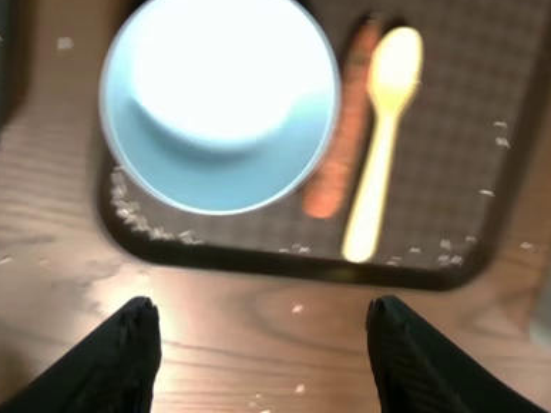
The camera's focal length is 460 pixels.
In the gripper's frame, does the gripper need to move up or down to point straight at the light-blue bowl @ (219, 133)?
Down.
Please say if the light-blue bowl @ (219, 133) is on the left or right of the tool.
Left.
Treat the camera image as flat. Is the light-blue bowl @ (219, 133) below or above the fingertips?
Above.
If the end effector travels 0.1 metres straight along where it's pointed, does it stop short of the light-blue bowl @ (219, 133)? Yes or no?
Yes.
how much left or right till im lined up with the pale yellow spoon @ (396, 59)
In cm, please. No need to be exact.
Right: 9 centimetres.
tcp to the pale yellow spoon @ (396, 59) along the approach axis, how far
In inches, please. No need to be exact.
About 9 inches.
